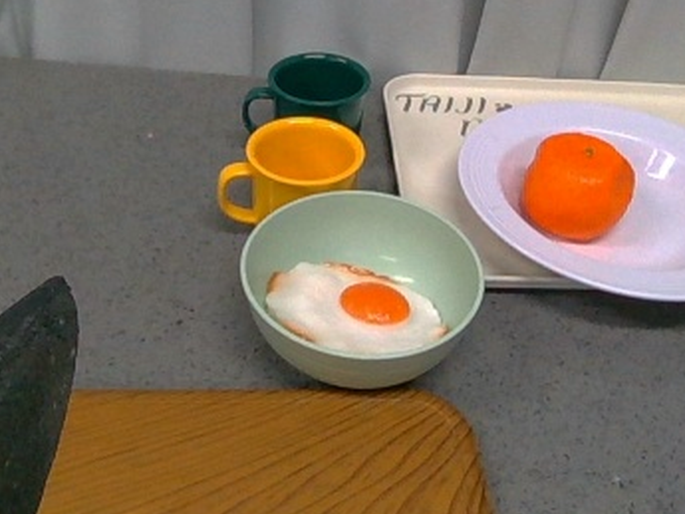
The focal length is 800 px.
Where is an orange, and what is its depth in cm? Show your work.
Pixel: (578, 181)
Endpoints: (528, 167), (628, 207)
Apparent size = √((628 - 528)² + (207 - 167)²) = 108 px
Physical size ≈ 7.0 cm
Depth = focal length × physical size / apparent size = 800 × 7.0 / 108 = 51.9 cm
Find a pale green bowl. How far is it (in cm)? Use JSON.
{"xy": [390, 235], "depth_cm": 49.5}
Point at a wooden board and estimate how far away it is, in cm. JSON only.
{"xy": [282, 507], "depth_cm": 36.2}
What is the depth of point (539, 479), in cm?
39.6
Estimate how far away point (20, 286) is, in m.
0.494
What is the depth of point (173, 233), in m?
0.545
